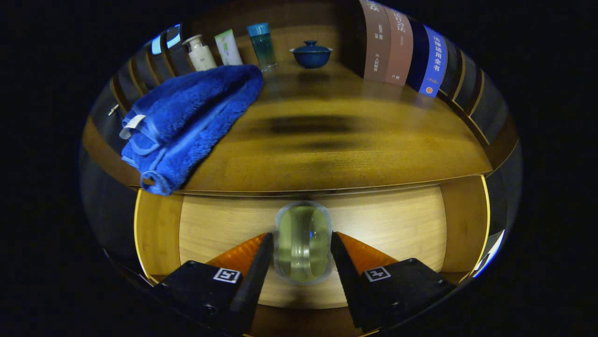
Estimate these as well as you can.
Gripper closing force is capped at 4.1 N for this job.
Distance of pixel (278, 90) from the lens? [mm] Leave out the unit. 166
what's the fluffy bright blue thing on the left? It looks like a folded plush towel or cloth.
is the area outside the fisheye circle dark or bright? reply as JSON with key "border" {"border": "dark"}
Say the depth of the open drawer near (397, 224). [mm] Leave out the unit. 177
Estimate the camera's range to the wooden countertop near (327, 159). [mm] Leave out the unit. 105
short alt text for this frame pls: Gripper holding clear object over open drawer
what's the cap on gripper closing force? The gripper closing force is capped at 4.1 N.
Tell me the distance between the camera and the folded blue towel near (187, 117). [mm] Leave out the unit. 92
